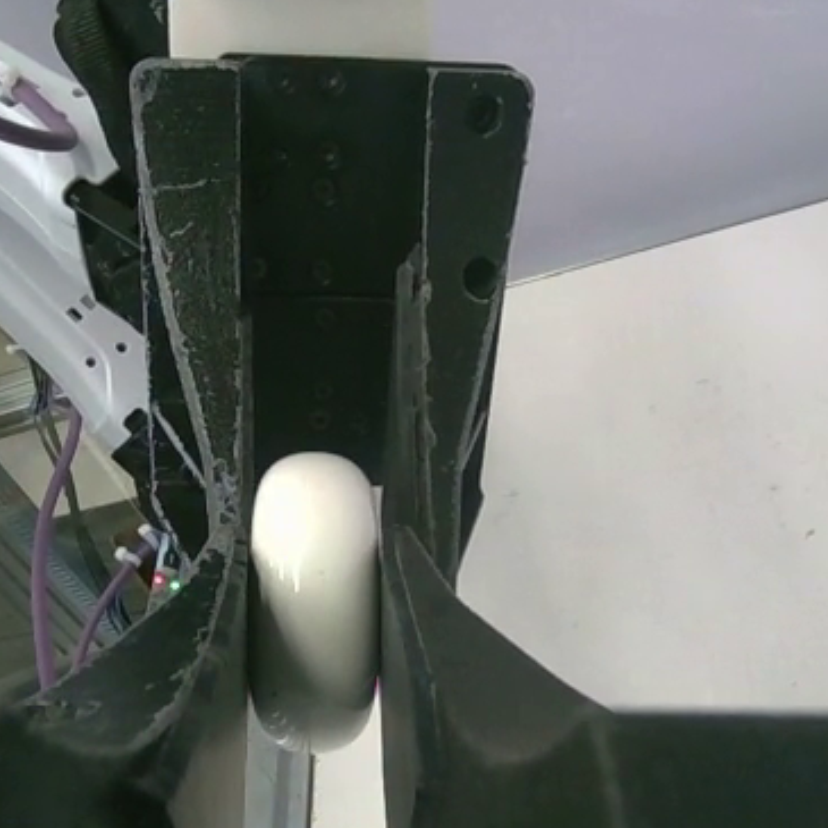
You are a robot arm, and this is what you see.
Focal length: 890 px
The white earbud sits 2.1 cm from the gripper's fingertips.
